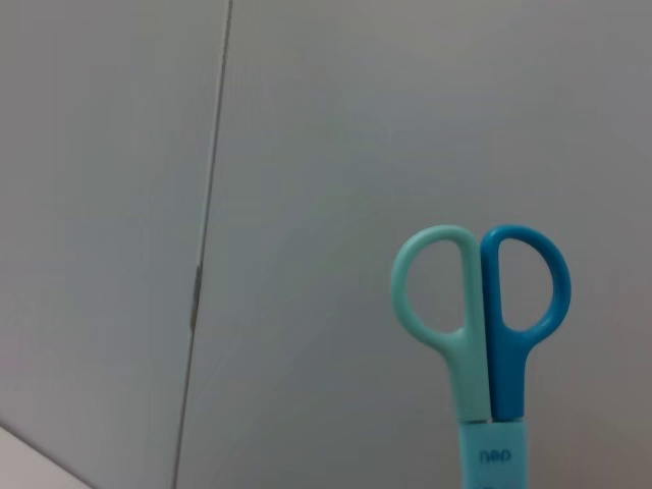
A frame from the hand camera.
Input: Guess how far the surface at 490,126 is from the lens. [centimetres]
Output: 31.3 centimetres
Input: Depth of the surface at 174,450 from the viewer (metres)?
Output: 0.465 metres
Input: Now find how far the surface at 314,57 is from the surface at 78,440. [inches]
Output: 15.4 inches
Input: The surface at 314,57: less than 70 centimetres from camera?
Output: yes
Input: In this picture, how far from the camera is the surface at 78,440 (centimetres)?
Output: 54.6 centimetres
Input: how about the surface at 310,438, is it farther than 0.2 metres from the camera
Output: yes
